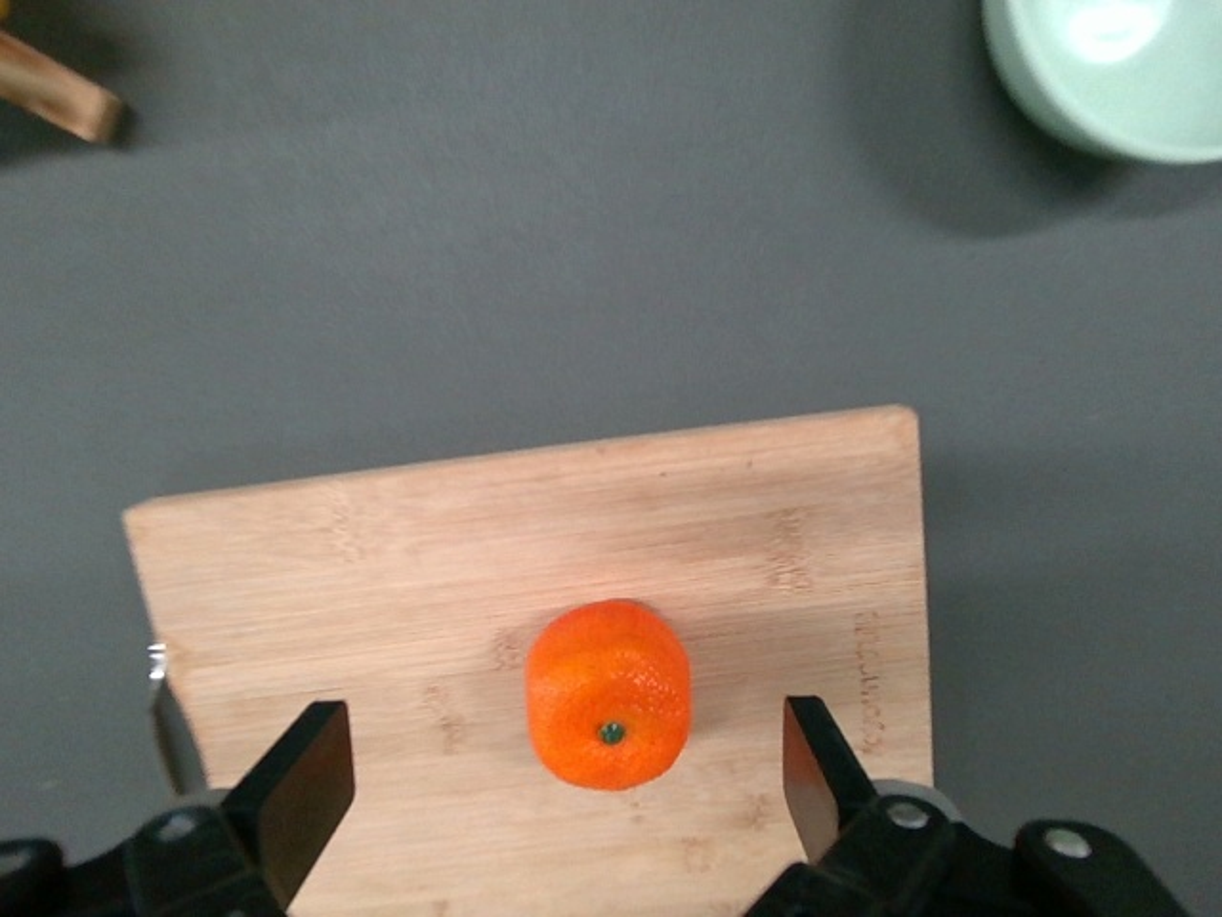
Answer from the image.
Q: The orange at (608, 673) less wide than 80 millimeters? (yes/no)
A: Yes
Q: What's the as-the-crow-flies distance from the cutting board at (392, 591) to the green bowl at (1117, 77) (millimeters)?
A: roughly 345 millimeters
